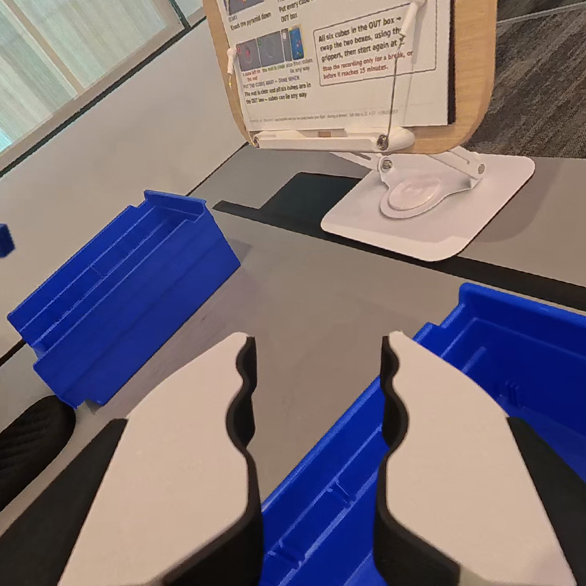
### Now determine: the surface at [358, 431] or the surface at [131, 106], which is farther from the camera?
the surface at [131, 106]

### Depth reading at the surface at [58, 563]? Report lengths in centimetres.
6.2 centimetres

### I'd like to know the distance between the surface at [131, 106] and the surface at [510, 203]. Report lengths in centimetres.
294.8 centimetres

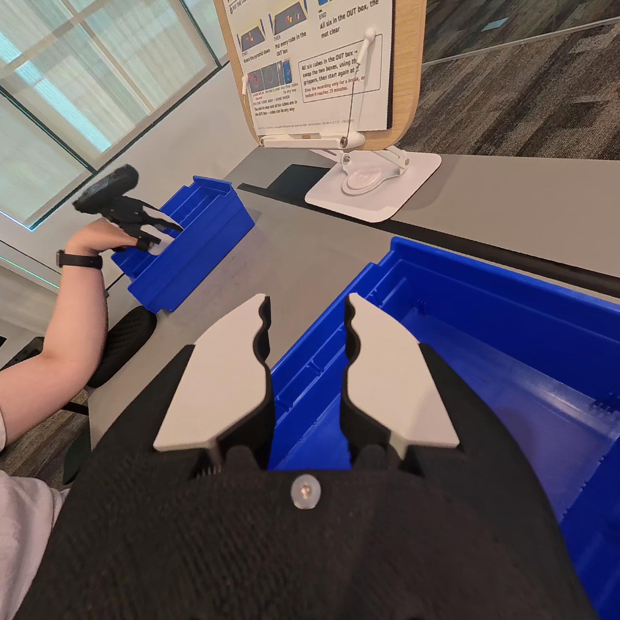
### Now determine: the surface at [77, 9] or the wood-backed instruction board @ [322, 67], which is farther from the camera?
the surface at [77, 9]

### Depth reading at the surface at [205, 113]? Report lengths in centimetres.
255.2 centimetres

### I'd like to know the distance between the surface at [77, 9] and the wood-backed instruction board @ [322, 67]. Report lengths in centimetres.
299.2 centimetres

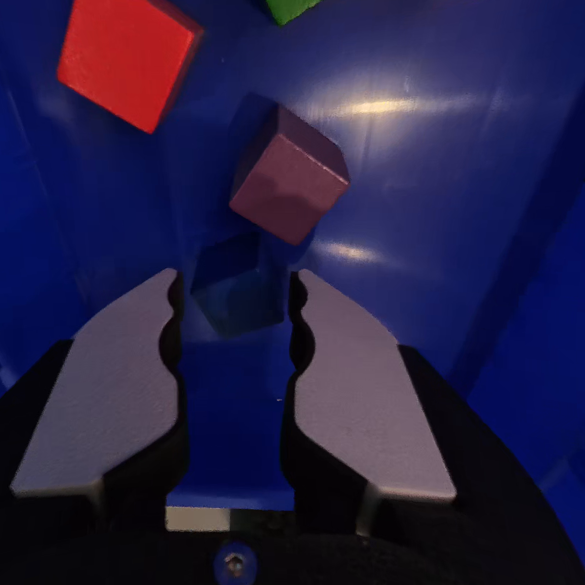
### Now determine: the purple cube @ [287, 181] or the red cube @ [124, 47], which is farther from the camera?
the purple cube

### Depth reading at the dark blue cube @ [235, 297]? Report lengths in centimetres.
12.8 centimetres

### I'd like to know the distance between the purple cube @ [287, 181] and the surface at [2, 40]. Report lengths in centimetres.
9.1 centimetres

